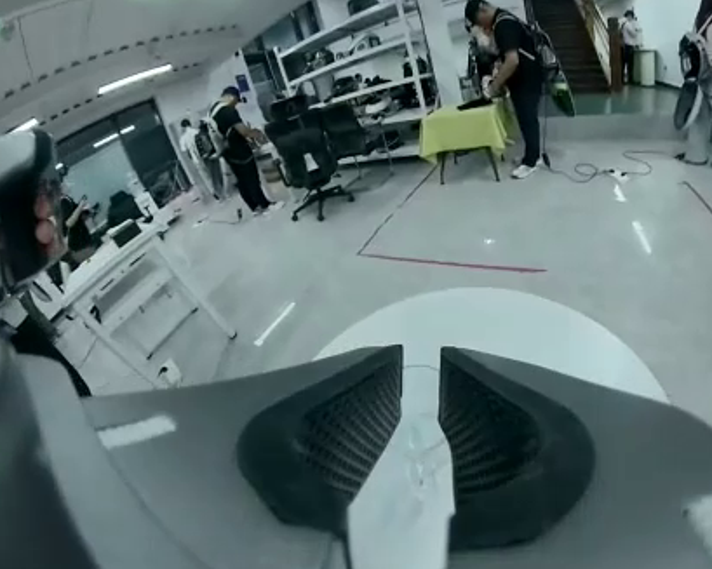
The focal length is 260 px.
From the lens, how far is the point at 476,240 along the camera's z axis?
62.87 inches

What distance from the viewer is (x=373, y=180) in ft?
10.139

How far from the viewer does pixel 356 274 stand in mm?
1854

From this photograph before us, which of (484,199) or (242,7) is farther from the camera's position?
(242,7)

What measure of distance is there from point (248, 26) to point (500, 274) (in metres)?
5.750

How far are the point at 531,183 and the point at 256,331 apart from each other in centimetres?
243.5

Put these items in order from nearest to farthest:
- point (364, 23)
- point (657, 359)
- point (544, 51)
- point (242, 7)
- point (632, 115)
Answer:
point (657, 359), point (544, 51), point (632, 115), point (364, 23), point (242, 7)

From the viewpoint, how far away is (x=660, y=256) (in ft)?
2.720

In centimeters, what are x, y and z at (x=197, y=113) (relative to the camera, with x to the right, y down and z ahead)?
(-381.6, -353.8, 501.0)

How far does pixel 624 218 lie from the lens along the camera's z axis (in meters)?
1.104

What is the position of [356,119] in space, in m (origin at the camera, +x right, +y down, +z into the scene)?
(-0.074, -1.728, 2.472)

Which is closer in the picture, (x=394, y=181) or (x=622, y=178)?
(x=622, y=178)

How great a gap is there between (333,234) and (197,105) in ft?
17.995

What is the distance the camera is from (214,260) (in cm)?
301.7

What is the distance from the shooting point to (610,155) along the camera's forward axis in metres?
1.579

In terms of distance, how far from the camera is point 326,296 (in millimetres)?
1801

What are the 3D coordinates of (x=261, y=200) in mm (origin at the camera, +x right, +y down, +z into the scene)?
(-1285, -1058, 3440)

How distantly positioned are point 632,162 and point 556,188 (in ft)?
3.167

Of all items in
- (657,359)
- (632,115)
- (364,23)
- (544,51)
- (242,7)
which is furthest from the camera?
(242,7)

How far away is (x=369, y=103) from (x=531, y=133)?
2.297 m

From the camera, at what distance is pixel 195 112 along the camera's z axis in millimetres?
4966

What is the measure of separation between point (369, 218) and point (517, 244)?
1355mm
